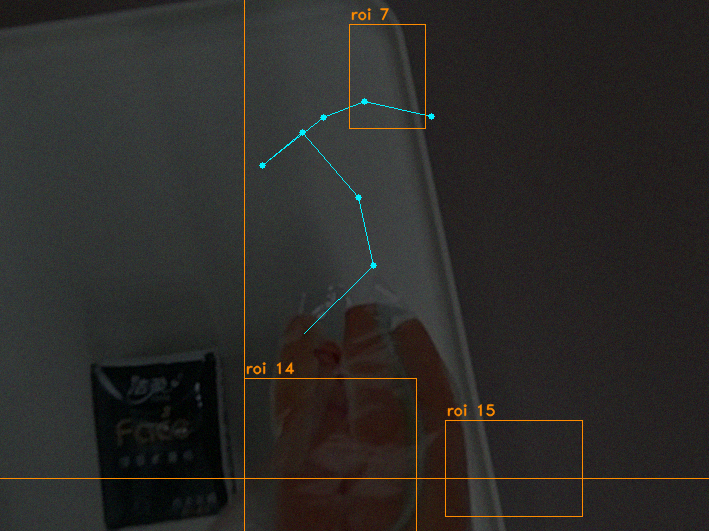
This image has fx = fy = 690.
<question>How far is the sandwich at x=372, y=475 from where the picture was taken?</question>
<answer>12.8 cm</answer>
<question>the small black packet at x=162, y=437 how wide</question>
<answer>5.3 cm</answer>
